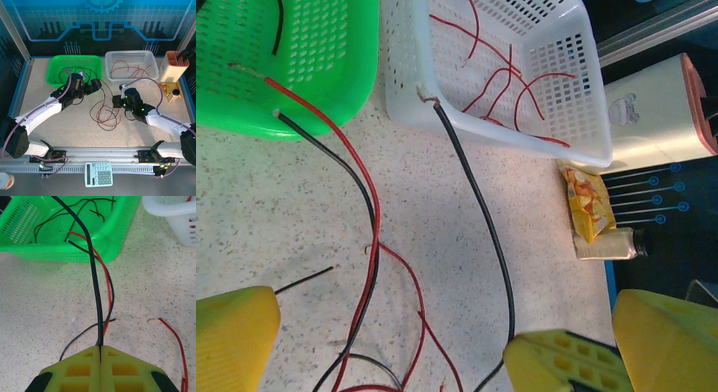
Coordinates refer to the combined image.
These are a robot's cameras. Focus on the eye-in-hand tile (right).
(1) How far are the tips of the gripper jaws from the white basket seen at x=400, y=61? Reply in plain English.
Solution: About 25.3 centimeters.
